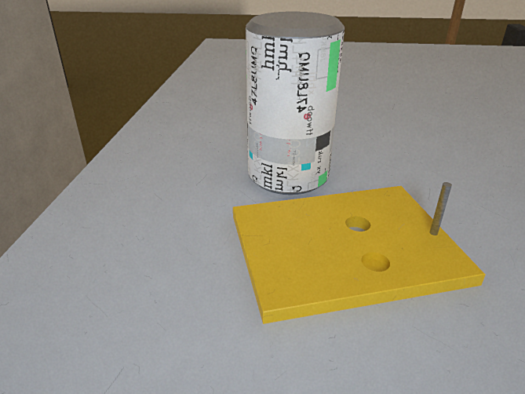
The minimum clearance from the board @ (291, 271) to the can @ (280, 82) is 0.014 m.
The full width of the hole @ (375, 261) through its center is 0.016 m.
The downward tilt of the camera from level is 34 degrees.
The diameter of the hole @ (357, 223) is 0.016 m.
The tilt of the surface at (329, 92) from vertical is 0 degrees.
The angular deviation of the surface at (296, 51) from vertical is 0 degrees.
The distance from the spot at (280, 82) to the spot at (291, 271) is 0.120 m.
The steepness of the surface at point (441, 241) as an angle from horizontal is 0 degrees.
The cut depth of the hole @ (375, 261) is 0.005 m.
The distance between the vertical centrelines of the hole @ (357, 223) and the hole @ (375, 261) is 0.036 m.
